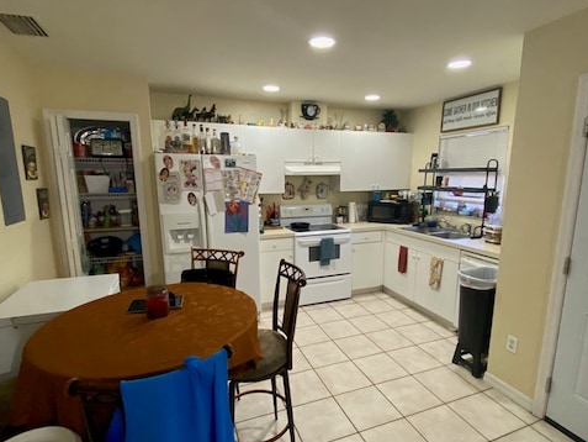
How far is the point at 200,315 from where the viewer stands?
5.65ft

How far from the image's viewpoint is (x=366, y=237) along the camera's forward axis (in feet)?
13.4

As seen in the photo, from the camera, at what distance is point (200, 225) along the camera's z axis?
127 inches

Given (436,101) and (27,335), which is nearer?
(27,335)

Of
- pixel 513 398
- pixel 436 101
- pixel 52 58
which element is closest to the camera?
pixel 513 398

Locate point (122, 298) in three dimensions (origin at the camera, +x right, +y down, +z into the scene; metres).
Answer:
(-0.99, 0.45, 1.96)

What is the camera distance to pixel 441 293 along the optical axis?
3.26 metres

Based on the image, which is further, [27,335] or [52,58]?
[52,58]

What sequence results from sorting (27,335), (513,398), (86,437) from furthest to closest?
(513,398)
(27,335)
(86,437)

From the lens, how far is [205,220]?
323 centimetres

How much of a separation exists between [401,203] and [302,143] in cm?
152

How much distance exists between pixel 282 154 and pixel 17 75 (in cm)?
236

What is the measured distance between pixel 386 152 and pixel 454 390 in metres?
2.94

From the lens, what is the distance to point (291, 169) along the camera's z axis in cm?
399

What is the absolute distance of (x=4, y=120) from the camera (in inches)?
90.8

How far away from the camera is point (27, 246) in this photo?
98.9 inches

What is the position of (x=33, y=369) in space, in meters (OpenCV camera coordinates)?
(-0.99, 0.57, 1.29)

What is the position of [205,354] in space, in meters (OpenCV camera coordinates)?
(-0.36, 0.55, 1.36)

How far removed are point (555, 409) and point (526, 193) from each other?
1.38 metres

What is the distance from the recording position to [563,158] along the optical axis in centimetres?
189

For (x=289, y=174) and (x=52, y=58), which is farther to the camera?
(x=289, y=174)

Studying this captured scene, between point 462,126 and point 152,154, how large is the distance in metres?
3.28

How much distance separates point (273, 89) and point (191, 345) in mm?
2792
